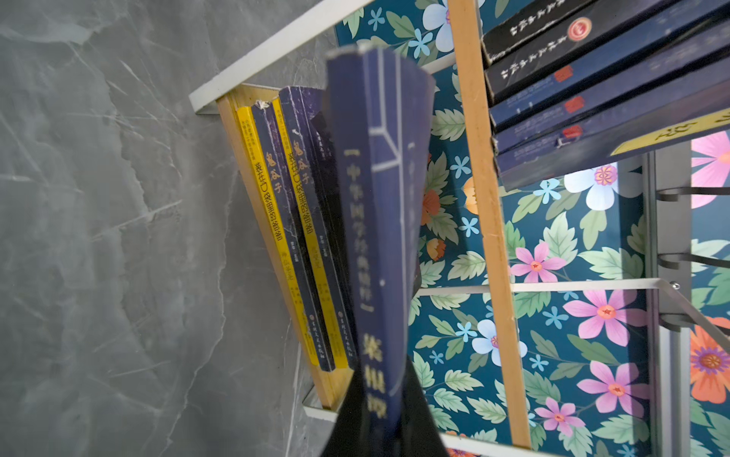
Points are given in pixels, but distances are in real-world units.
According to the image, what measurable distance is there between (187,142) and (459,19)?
0.199 meters

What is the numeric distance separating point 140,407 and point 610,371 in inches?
22.43

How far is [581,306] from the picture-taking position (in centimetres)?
39.6

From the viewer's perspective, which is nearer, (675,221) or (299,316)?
(299,316)

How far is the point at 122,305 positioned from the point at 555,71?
0.259 m

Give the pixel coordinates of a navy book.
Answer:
(379, 198)

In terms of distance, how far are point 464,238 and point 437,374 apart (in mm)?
273

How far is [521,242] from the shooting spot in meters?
0.408

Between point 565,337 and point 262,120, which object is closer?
point 262,120

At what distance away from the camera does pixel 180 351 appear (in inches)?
6.89

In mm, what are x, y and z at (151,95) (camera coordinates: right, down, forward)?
(-158, -80, 176)

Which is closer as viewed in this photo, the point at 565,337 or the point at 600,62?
the point at 600,62

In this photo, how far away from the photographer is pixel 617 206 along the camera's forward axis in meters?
0.351

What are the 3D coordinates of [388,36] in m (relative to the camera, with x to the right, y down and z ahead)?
(0.010, -0.277, 0.414)

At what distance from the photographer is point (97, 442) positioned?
0.451 ft

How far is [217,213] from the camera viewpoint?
0.208 metres

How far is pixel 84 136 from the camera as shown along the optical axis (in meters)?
0.145

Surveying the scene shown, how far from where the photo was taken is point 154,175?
0.565 ft
